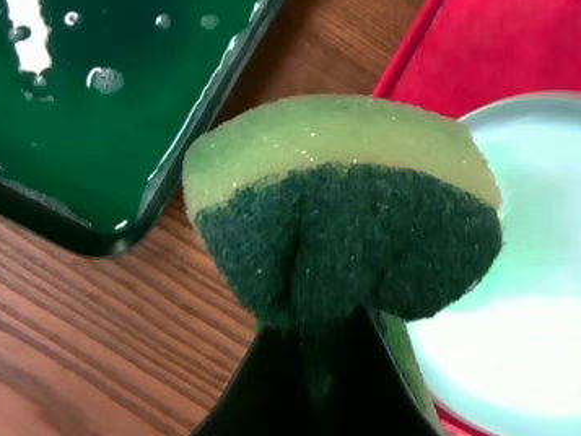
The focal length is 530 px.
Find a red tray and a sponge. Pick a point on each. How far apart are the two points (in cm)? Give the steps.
Red tray: at (524, 21), depth ≈ 34.0 cm
Sponge: at (340, 189), depth ≈ 7.5 cm
Offset across the image ≈ 15.5 cm
Depth offset = 34.0 - 7.5 = 26.5 cm
Total distance = √(offset across the image² + depth offset²) = √(15.5² + 26.5²) = 30.7 cm
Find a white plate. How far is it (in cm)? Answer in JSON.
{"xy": [568, 352], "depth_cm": 29.0}
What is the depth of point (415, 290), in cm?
8.7
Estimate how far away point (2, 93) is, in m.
0.262
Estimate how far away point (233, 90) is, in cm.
29.0
